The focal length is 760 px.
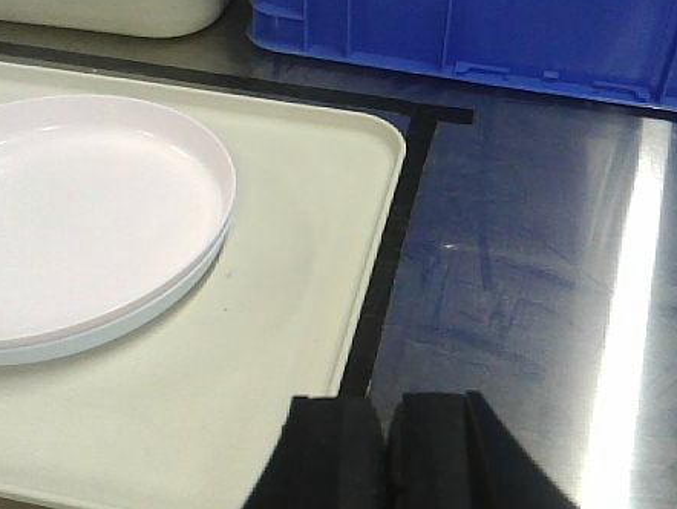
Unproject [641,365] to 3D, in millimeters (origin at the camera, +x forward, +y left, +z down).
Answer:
(328, -133, 49)

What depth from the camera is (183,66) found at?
512 mm

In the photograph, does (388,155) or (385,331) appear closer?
(385,331)

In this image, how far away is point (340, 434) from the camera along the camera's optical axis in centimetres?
10.2

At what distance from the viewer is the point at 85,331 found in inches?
12.53

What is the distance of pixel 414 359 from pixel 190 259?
0.109 meters

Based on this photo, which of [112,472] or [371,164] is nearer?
[112,472]

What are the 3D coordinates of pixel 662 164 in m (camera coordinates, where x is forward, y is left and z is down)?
(0.430, -0.188, -0.052)

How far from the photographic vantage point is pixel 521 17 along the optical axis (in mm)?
456

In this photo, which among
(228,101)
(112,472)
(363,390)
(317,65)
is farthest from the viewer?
(317,65)

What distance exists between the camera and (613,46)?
0.452 m

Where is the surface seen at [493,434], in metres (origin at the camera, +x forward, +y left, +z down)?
(0.100, -0.021, 0.024)

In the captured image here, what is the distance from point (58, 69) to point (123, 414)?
290 millimetres

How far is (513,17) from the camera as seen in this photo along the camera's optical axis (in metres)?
0.458

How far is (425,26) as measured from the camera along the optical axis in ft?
1.567

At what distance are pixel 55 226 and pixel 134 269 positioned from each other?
53 millimetres

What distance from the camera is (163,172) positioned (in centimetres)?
41.4

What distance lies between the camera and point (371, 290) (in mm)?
360

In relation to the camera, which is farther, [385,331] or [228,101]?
[228,101]

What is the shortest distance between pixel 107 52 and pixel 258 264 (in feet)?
0.786

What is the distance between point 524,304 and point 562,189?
94 mm

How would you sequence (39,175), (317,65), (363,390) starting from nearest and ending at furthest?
1. (363,390)
2. (39,175)
3. (317,65)

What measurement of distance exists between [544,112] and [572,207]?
9.1cm
